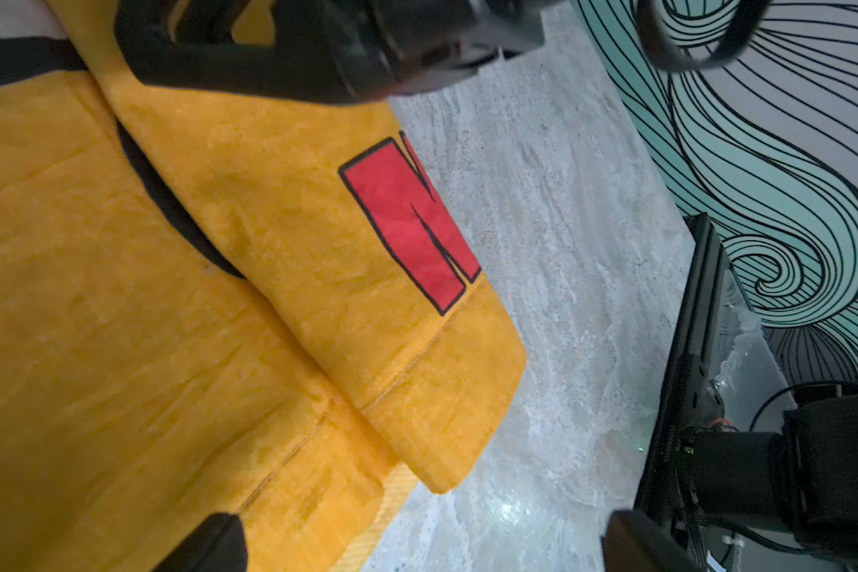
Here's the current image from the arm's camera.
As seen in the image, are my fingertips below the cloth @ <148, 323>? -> yes
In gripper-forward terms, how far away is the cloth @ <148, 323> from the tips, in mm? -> 57
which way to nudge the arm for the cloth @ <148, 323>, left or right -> left
